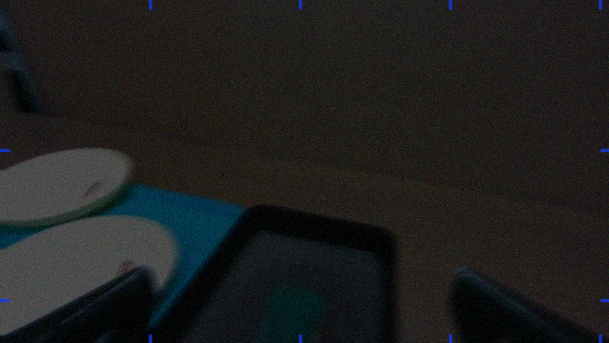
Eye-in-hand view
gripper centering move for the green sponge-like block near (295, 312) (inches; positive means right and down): (-0.2, 6.1)
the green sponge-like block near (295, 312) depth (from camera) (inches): 10.7
